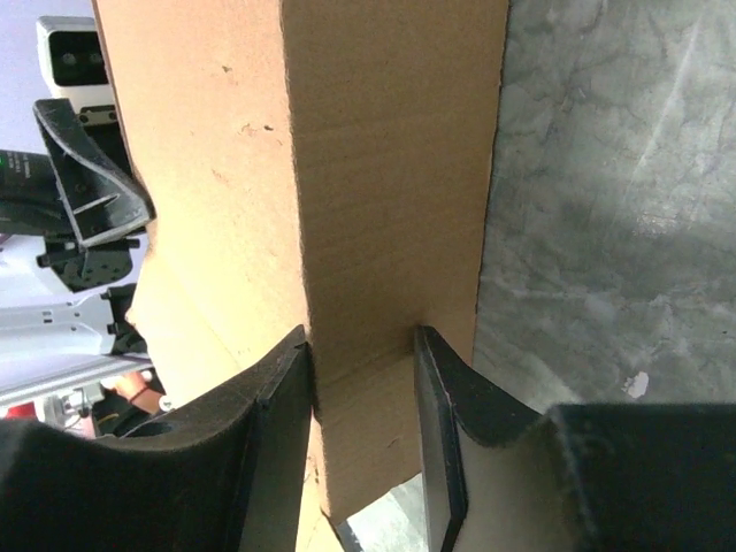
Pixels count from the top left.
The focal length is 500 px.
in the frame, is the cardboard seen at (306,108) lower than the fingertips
No.
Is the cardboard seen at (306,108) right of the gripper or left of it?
Left, that's it.
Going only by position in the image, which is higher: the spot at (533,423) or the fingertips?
The fingertips are higher in the image.
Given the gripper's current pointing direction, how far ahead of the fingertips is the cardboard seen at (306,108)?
The cardboard seen at (306,108) is 1.0 centimetres ahead.
